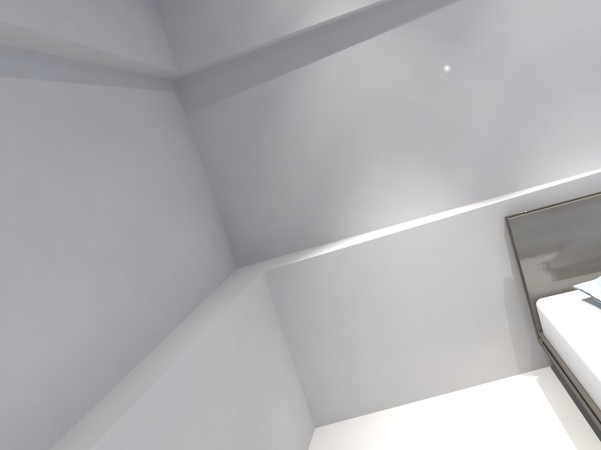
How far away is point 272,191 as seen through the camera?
287 cm

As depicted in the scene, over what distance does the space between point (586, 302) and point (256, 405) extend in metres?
1.50

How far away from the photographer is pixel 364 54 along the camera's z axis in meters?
2.66

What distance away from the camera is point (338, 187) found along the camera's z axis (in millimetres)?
2803

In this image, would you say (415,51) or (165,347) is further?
(415,51)

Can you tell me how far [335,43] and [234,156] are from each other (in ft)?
2.62

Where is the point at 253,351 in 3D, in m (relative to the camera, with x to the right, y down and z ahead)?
(-0.21, 0.56, 2.29)

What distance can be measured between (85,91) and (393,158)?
1.52 meters

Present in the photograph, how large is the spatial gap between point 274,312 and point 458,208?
3.59ft

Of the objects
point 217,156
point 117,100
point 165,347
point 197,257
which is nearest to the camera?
point 165,347

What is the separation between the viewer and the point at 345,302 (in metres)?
2.67

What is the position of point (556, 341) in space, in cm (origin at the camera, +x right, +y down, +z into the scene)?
(111, 50, 225)

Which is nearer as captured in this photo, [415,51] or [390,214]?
[415,51]

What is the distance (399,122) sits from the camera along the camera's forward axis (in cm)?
269

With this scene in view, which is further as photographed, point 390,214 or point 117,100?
point 390,214

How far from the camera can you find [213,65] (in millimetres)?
2776

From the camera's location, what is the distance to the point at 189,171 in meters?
2.69

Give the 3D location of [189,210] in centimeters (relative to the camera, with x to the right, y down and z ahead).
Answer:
(-55, -7, 255)

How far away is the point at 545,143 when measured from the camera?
260 centimetres

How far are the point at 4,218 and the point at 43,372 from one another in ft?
1.38

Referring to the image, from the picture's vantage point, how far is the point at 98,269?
1718 mm

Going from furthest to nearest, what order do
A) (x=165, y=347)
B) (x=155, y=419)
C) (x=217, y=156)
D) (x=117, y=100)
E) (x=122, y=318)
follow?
(x=217, y=156), (x=117, y=100), (x=165, y=347), (x=122, y=318), (x=155, y=419)

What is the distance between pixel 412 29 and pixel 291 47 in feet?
2.02
